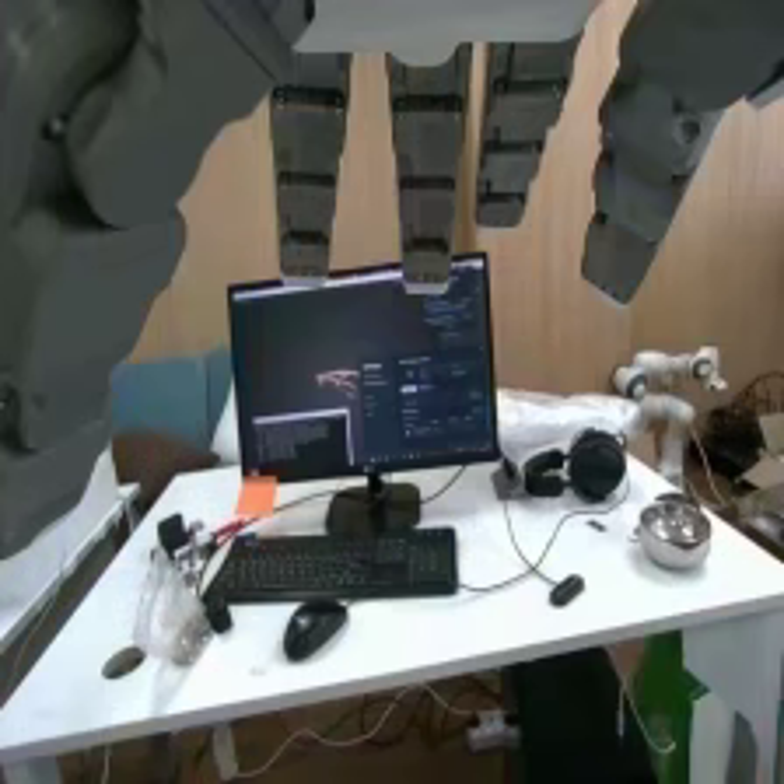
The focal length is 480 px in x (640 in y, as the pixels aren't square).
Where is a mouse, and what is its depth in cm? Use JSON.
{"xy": [316, 628], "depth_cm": 71.2}
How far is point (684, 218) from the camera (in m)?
2.766
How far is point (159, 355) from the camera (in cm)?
257.7
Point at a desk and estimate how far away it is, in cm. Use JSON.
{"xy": [439, 628], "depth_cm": 72.9}
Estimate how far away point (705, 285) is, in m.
2.851
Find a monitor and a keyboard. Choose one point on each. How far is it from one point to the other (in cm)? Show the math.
Monitor: at (365, 372), depth: about 99.7 cm
Keyboard: at (337, 565), depth: about 86.7 cm
Gap in the image plane: about 26.9 cm
Depth gap = 99.7 - 86.7 = 13.0 cm
Distance = sqrt(gap in the image plane^2 + depth gap^2) = sqrt(26.9^2 + 13.0^2) = 29.9 cm
